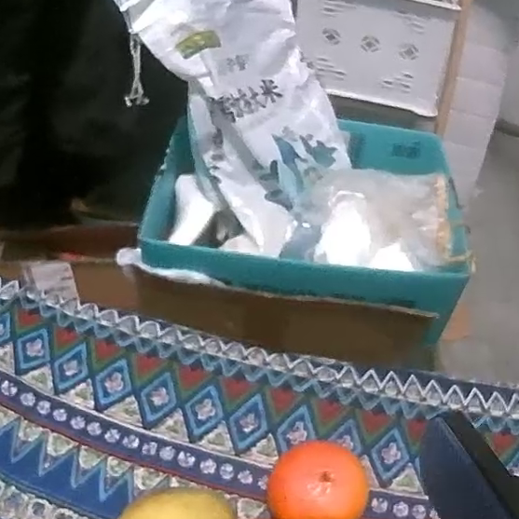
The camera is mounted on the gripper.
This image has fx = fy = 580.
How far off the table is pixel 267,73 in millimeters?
48

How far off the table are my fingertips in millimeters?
258

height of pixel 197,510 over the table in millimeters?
45

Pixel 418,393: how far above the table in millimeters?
0

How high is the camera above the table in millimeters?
377

